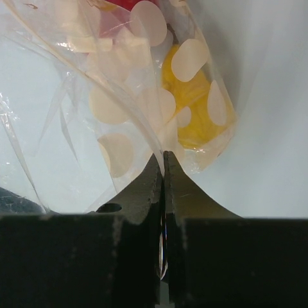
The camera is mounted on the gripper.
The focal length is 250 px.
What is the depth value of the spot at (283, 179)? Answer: 9.0 in
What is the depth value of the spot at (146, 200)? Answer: 3.2 in
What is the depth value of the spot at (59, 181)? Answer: 13.5 in
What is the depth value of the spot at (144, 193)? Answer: 3.5 in
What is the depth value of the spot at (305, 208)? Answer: 8.9 in
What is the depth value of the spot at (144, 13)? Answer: 8.8 in
